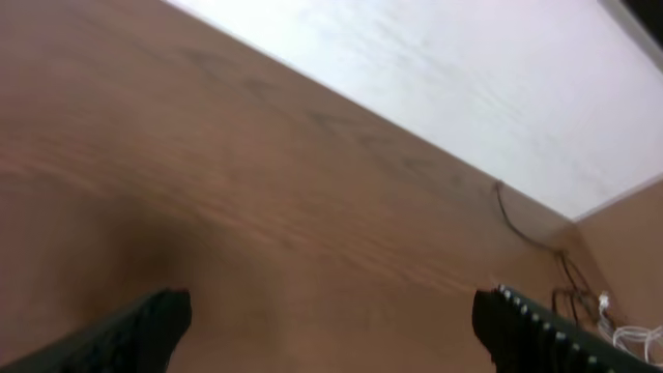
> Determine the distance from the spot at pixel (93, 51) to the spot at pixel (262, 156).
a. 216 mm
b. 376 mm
a
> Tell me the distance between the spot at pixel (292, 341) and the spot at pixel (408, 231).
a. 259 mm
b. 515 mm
a
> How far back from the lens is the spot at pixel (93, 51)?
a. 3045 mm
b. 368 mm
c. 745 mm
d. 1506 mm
b
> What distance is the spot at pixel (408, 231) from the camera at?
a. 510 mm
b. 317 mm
a
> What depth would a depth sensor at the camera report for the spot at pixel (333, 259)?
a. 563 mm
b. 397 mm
b
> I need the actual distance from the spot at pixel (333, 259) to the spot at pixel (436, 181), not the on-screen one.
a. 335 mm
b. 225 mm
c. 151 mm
a
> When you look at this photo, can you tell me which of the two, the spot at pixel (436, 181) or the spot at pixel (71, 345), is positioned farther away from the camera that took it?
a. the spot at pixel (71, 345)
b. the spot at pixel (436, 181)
b
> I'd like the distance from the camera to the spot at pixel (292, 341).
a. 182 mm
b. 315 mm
b
